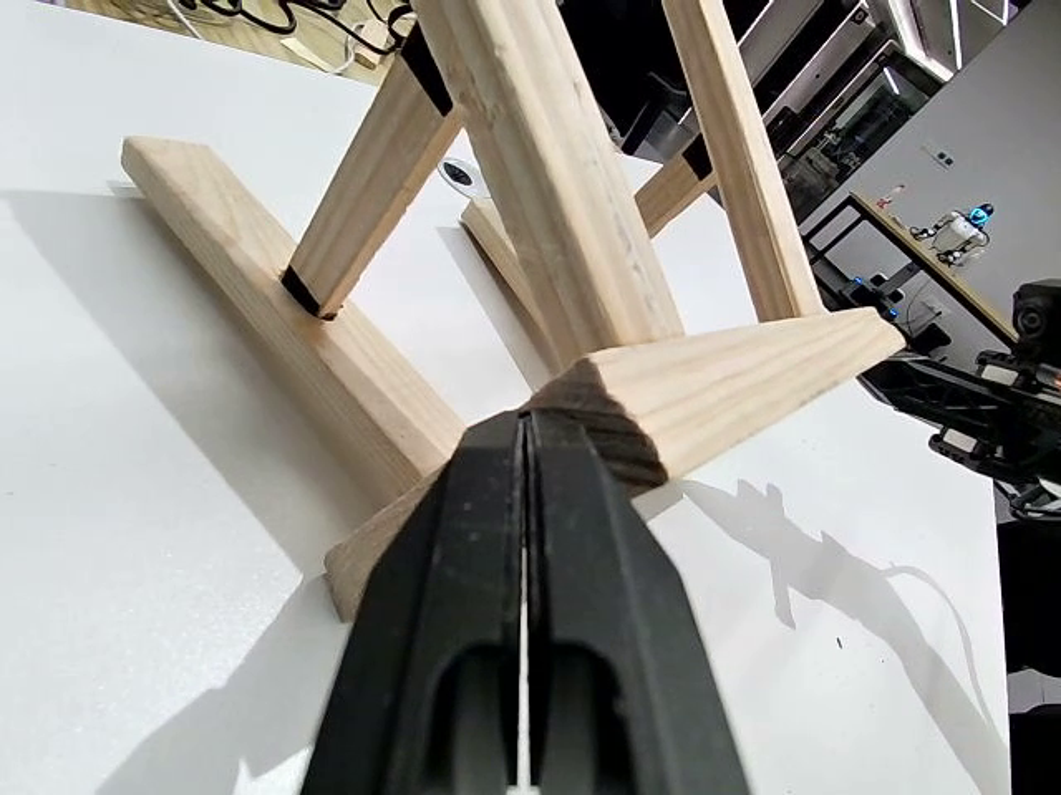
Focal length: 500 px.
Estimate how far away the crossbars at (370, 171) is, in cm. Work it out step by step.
Physical size ≈ 2.5 cm
Edges: (343, 158), (414, 194)
Apparent size = √((414 - 343)² + (194 - 158)²) = 80 px
Depth = focal length · physical size / apparent size = 500 · 2.5 / 80 = 15.6 cm
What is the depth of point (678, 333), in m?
0.12
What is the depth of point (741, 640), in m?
0.26
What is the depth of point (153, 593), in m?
0.14
